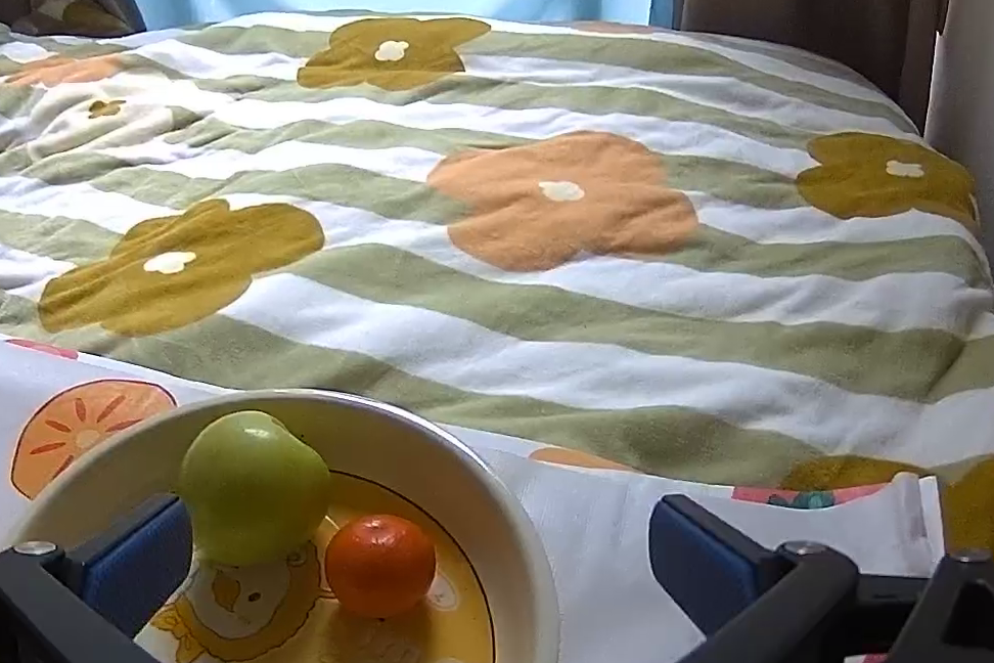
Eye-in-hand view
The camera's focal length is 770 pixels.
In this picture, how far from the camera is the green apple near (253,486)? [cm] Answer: About 24.8 centimetres from the camera.
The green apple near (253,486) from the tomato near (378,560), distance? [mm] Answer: Estimated: 49 millimetres.
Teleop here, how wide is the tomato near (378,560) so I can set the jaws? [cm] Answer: About 3.7 centimetres across.
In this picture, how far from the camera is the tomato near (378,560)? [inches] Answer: Approximately 9.3 inches.
